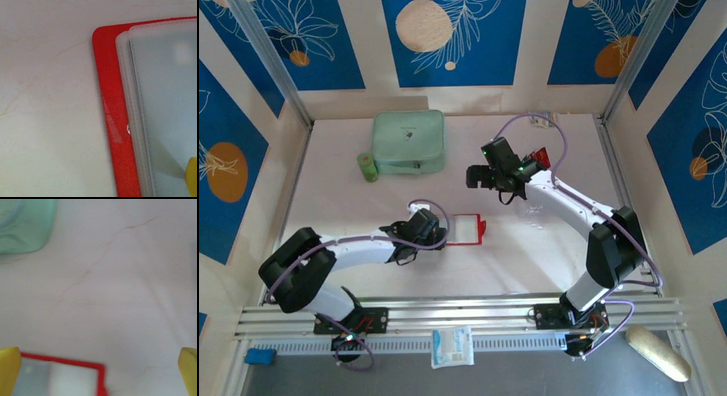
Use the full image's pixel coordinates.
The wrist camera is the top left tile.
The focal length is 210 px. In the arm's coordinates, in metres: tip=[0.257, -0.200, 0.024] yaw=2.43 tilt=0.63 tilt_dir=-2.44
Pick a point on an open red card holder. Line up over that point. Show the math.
Open red card holder: pixel (112, 123)
Going straight down, the gripper lands at: (79, 165)
Gap right in the image ≈ 0.017 m
Gap up in the image ≈ 0.020 m
Image right, in the arm's axes = (cos(yaw), sin(yaw)) = (cos(2.43), sin(2.43)) = (-0.757, 0.653)
Image up, in the arm's axes = (-sin(yaw), cos(yaw)) = (-0.653, -0.757)
Move = gap right × image right + gap up × image up = 0.017 × (-0.757, 0.653) + 0.020 × (-0.653, -0.757) = (-0.026, -0.004) m
New position = tip + move = (0.257, -0.200) + (-0.026, -0.004) = (0.231, -0.204) m
Distance to move = √((-0.026)² + (-0.004)²) = 0.026 m
Already lined up (within 0.02 m)? 0.026 ≥ 0.02, so no
